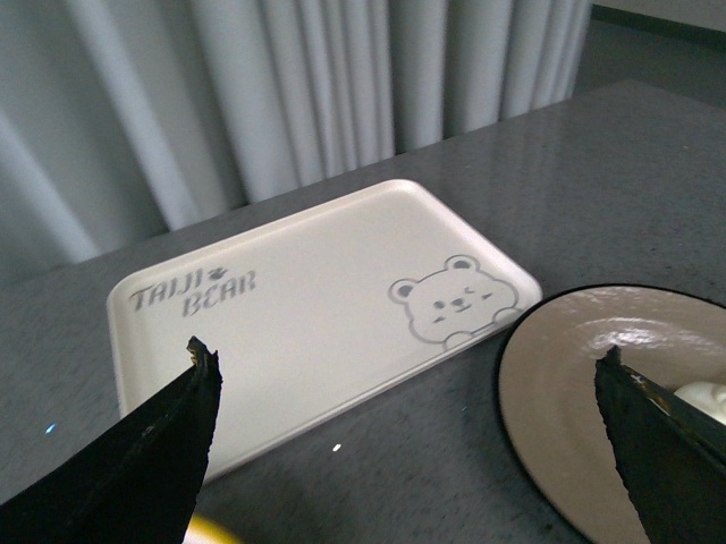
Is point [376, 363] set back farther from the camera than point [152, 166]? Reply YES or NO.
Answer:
NO.
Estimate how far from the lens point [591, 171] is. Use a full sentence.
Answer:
The z-distance from the camera to point [591, 171] is 0.585 m.
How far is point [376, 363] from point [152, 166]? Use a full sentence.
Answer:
The Euclidean distance from point [376, 363] to point [152, 166] measures 0.359 m.
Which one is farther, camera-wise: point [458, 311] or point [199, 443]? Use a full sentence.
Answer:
Of the two, point [458, 311] and point [199, 443], the farther is point [458, 311].
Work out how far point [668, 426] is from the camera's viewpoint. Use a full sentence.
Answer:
From the viewpoint of this photo, point [668, 426] is 0.077 m away.
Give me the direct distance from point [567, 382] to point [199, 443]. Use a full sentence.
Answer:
The segment joining point [567, 382] and point [199, 443] has a length of 0.312 m.
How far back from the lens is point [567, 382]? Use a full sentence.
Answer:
The estimated depth of point [567, 382] from the camera is 0.336 m.
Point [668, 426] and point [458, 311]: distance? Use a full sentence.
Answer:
The estimated distance from point [458, 311] to point [668, 426] is 0.361 m.
